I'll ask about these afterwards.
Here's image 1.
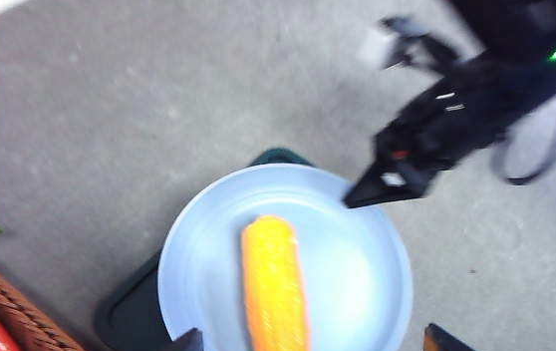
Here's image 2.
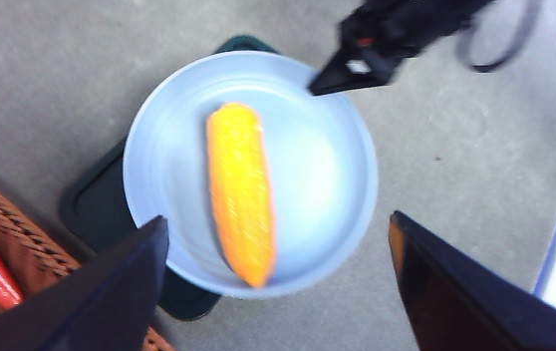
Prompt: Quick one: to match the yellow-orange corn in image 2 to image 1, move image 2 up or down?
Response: Down

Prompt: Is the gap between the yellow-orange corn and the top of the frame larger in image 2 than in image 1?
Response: No

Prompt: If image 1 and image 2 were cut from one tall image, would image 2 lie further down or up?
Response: Down

